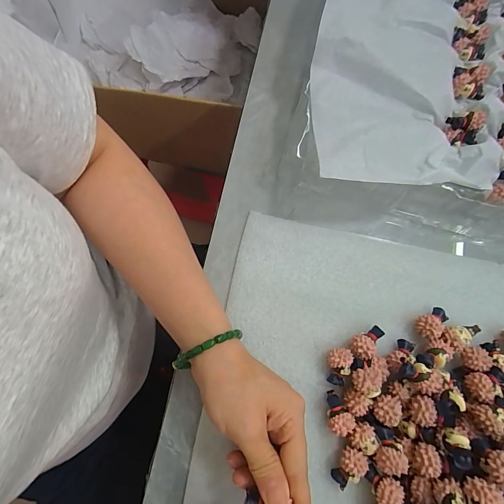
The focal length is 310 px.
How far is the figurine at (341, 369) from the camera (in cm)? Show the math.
Endpoints: (340, 347), (340, 386)
True size ≈ 3.2 cm
Size in pixels = 386 - 347 = 39 px
Distance from the camera = focal length * true size / size in pixels = 310 * 3.2 / 39 = 25.4 cm
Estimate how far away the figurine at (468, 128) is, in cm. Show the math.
Endpoints: (445, 124), (485, 124)
True size ≈ 3.7 cm
Size in pixels = 485 - 445 = 40 px
Distance from the camera = focal length * true size / size in pixels = 310 * 3.7 / 40 = 28.7 cm
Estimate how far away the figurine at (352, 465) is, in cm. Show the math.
Endpoints: (362, 452), (341, 489)
True size ≈ 3.2 cm
Size in pixels = sqrt((362 - 341)^2 + (489 - 452)^2) = 43 px
Distance from the camera = focal length * true size / size in pixels = 310 * 3.2 / 43 = 23.1 cm
